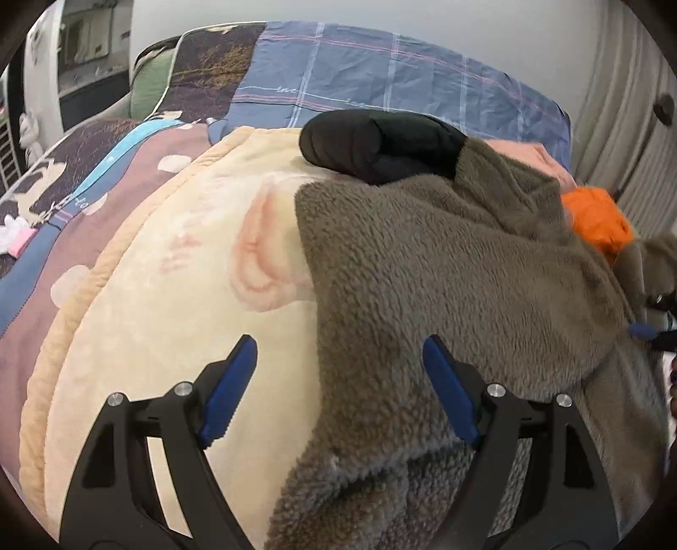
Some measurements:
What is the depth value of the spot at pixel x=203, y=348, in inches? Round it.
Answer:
6 in.
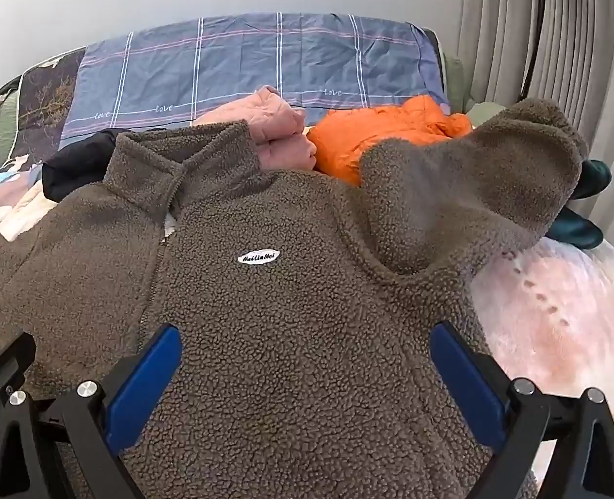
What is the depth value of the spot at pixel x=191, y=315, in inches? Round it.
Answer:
9 in.
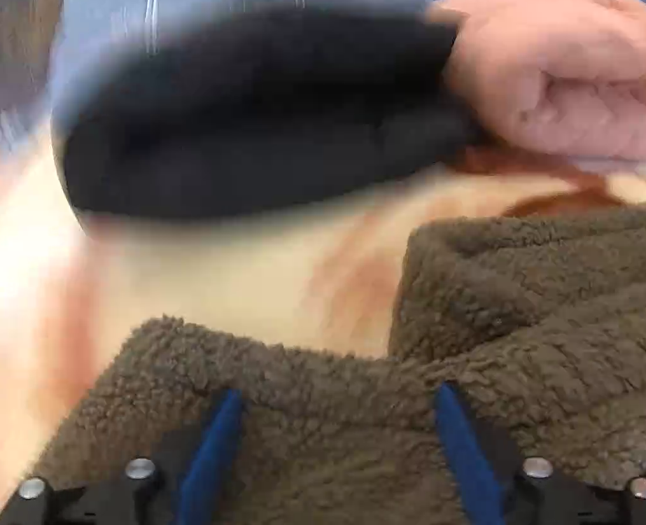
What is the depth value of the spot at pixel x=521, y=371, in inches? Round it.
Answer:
4 in.
